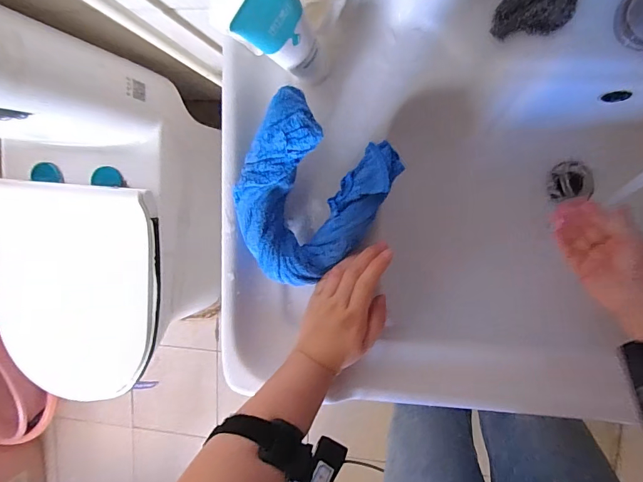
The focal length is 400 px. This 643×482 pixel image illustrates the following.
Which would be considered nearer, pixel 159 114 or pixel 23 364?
pixel 159 114

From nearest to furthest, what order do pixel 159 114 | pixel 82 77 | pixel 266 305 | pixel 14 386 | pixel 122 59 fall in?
pixel 266 305
pixel 82 77
pixel 122 59
pixel 159 114
pixel 14 386

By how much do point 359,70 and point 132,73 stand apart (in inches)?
19.20

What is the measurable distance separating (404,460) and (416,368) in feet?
0.754

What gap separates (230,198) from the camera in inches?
16.62

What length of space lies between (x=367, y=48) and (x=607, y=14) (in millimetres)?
237

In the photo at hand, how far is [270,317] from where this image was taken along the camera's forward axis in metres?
0.466

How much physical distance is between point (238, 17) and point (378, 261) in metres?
0.231

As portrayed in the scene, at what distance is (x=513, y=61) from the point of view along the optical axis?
398 mm

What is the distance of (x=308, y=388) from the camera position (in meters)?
0.385

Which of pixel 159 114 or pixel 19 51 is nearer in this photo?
pixel 19 51

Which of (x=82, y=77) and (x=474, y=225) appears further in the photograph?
(x=82, y=77)

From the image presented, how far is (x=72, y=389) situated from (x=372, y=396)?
2.442 ft

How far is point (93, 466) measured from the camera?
1.682 metres

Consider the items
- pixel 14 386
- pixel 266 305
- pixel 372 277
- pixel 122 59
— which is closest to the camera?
pixel 372 277

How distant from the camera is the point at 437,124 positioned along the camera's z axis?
489 millimetres

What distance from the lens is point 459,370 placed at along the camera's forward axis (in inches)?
17.94

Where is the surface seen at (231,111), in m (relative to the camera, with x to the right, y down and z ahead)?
(-0.089, -0.131, 0.419)

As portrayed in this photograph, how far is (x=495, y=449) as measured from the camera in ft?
2.102

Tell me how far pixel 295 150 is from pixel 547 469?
537 mm

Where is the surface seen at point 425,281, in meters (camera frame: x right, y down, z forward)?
(0.131, 0.051, 0.495)

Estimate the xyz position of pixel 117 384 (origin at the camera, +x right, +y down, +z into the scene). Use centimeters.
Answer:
(-41.5, 29.6, 87.5)

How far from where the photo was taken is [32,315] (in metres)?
0.911
